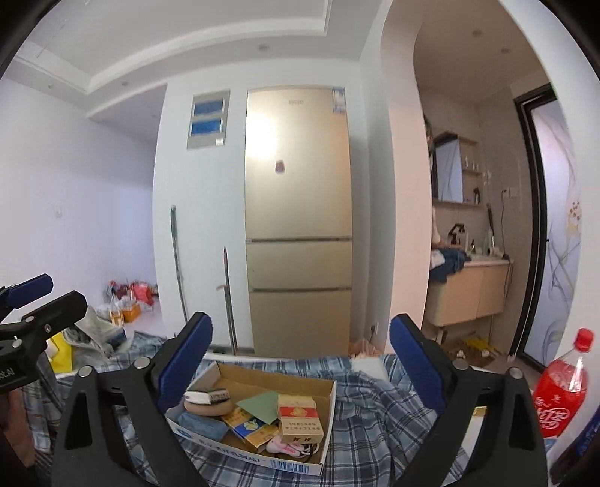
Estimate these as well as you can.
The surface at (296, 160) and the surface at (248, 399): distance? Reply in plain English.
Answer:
The real-world distance between the surface at (296, 160) and the surface at (248, 399) is approximately 39 inches.
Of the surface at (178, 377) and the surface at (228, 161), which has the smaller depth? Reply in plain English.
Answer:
Comparing the surface at (178, 377) with the surface at (228, 161), the nearer to the camera is the surface at (178, 377).
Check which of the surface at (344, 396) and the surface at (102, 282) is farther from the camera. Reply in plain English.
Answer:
Given the surface at (344, 396) and the surface at (102, 282), the farther one from the lens is the surface at (102, 282).
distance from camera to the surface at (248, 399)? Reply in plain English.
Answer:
Measured from the camera, the surface at (248, 399) is 12 inches away.
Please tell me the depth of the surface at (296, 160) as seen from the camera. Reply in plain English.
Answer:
The surface at (296, 160) lies at roughly 41 inches from the camera.
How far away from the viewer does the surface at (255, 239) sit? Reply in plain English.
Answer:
The camera sees the surface at (255, 239) at a depth of 43 inches.
